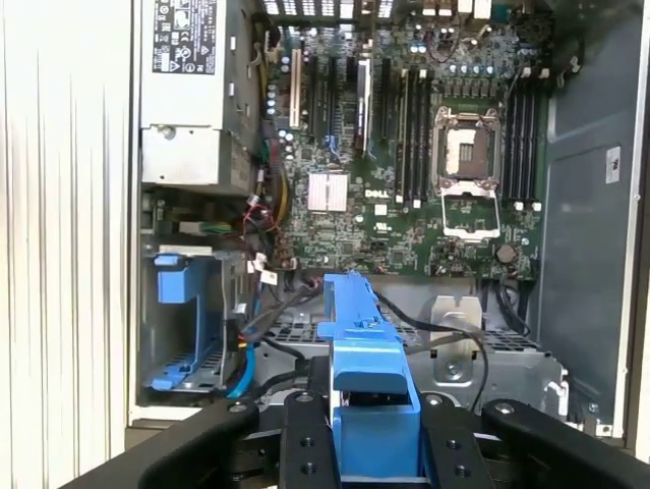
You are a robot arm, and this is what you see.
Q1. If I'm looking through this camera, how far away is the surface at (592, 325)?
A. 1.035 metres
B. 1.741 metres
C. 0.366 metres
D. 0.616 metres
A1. C

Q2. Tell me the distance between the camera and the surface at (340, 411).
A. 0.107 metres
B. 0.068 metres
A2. A

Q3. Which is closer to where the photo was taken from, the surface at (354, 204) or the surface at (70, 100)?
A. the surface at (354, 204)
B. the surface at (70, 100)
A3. B

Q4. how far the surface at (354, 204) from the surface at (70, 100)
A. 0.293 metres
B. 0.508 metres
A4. A

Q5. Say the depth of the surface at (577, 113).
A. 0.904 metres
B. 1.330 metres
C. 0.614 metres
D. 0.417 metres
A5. D

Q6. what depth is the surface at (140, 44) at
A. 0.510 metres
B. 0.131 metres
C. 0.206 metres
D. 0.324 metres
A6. D

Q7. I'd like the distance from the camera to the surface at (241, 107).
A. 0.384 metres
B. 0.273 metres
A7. A

